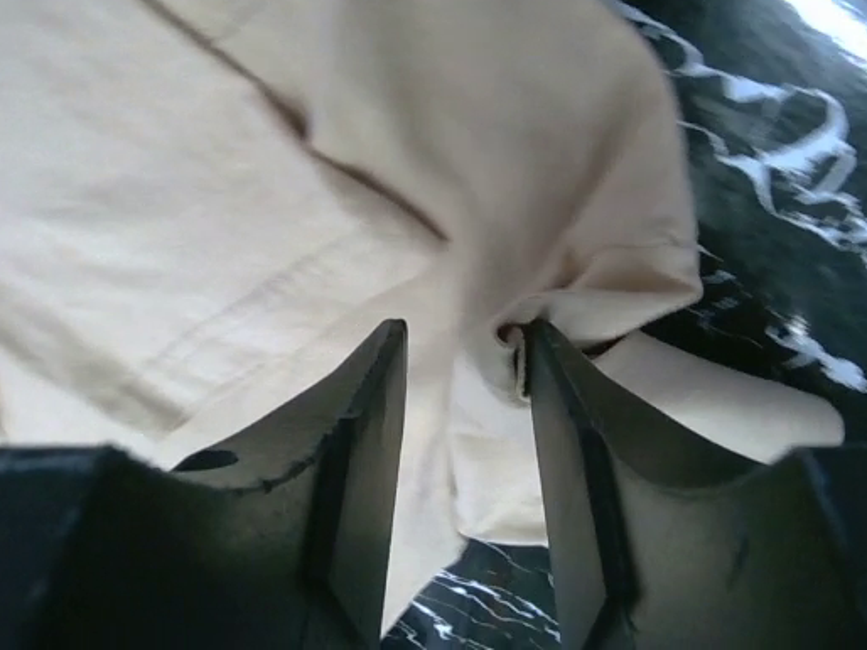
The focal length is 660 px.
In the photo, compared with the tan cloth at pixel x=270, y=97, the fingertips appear lower.
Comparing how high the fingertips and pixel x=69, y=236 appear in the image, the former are lower.
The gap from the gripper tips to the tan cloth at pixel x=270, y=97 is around 7.9 cm.
